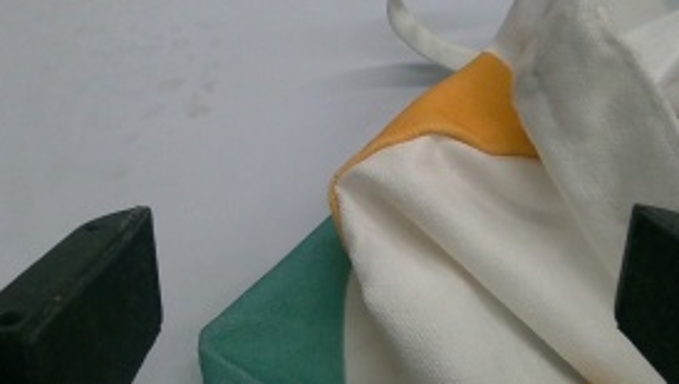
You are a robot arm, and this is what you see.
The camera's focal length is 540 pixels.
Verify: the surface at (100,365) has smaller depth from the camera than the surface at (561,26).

yes

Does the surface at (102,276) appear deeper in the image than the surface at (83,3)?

no

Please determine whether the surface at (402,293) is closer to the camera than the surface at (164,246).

yes

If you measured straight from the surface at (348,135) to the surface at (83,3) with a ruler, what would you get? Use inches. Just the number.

8.5

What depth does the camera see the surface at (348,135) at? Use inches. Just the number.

10.2

